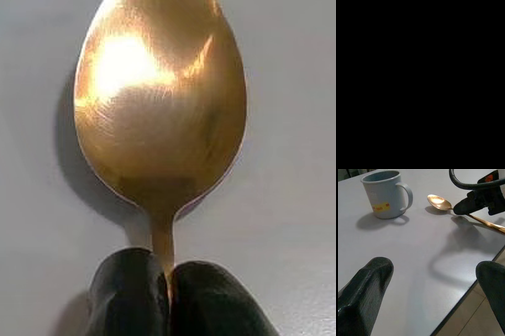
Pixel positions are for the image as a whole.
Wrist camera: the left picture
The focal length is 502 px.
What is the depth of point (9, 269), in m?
0.12
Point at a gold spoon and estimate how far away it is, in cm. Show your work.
Pixel: (161, 85)
Edge pixels: (77, 67), (234, 155)
Size in the image = √((234 - 77)² + (155 - 67)²) = 180 px
Actual size ≈ 4.3 cm
Distance from the camera = focal length × actual size / size in the image = 502 × 4.3 / 180 = 12.0 cm
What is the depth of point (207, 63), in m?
0.12
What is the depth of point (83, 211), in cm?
12.3
